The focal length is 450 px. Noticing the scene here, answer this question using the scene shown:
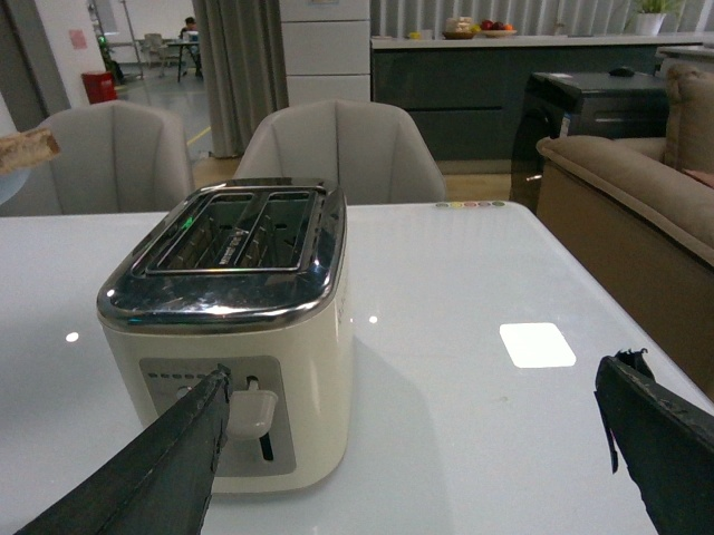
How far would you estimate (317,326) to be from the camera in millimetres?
265

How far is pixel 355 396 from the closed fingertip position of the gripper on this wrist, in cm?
36.3

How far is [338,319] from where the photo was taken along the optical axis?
11.67 inches

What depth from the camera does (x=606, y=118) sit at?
174.5cm

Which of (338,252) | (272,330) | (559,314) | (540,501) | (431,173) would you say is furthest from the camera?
(431,173)

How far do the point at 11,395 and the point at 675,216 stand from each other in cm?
131.4

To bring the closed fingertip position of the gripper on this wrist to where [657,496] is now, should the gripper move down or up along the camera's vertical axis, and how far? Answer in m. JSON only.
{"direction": "down", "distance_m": 0.019}

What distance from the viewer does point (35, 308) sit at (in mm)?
590

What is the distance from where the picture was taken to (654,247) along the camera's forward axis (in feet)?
3.703

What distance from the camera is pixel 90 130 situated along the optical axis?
101.5 cm

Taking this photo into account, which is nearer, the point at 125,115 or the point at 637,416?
the point at 637,416

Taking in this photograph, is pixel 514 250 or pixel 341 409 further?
pixel 514 250

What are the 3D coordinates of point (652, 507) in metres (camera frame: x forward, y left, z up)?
(0.084, -0.056, -0.045)

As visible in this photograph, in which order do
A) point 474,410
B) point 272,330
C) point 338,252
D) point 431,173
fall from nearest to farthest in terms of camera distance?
point 272,330, point 338,252, point 474,410, point 431,173

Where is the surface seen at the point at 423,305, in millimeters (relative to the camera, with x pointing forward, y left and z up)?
(584, -85, -44)

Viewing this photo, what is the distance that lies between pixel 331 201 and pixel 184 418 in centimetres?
32.8

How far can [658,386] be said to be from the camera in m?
0.086

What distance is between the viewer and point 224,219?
42.3cm

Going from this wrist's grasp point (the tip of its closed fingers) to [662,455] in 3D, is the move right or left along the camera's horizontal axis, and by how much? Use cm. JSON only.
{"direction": "right", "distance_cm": 4.8}

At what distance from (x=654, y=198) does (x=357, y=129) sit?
2.614 ft

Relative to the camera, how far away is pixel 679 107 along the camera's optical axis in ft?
4.987

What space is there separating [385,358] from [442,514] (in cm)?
18.4

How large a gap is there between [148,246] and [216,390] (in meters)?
0.262

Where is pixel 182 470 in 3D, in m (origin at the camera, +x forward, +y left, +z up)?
(0.079, 0.032, -0.036)

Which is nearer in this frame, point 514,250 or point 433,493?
point 433,493

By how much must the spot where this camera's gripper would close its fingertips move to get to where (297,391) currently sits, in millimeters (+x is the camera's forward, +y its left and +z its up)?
(173, 46, -51)

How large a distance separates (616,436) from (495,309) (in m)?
0.496
